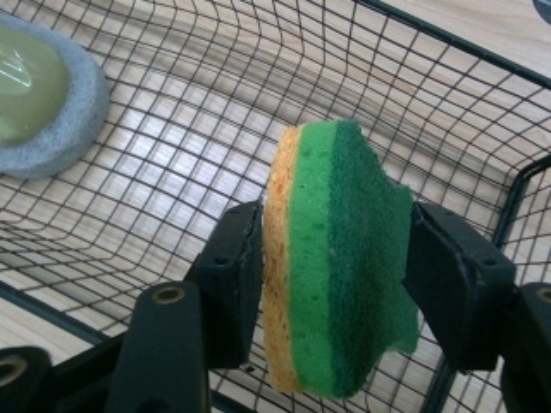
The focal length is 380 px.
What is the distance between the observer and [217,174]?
20.3cm

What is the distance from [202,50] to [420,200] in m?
0.151

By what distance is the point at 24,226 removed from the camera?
20.3 centimetres

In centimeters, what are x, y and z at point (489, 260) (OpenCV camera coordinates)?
(4.1, 1.0, 6.9)

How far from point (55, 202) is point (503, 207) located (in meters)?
0.235

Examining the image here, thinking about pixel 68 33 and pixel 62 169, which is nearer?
pixel 62 169

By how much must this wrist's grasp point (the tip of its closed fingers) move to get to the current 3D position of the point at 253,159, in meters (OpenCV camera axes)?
(-0.029, -0.032, 0.092)

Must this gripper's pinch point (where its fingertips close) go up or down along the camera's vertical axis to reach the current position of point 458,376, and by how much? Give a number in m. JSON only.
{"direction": "down", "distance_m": 0.076}

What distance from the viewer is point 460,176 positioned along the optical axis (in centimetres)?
19.5

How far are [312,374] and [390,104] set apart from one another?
0.168 m

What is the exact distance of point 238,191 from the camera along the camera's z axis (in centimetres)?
20.0

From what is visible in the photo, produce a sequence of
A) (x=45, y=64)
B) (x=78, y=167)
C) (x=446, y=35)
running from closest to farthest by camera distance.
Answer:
(x=446, y=35) < (x=45, y=64) < (x=78, y=167)

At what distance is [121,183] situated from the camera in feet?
0.673

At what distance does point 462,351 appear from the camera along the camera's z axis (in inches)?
2.76

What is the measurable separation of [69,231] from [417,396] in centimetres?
19.2

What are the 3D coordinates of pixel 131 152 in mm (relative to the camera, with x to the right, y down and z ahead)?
(-77, -29, 209)

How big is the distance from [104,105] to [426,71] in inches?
7.06

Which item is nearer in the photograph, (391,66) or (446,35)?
(446,35)

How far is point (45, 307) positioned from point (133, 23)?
179mm

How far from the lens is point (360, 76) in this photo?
211 mm

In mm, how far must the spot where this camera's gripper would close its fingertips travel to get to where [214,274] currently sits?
50

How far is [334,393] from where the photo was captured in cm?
7.9

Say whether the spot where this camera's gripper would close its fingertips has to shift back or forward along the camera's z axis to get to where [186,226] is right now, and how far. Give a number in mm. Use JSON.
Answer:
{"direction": "forward", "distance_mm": 86}

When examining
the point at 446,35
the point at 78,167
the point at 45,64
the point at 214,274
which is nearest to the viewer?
the point at 214,274

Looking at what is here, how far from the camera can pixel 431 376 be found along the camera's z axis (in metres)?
0.175

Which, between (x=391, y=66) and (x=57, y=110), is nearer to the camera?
(x=57, y=110)

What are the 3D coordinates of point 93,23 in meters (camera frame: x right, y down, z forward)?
(-0.106, -0.108, 0.227)
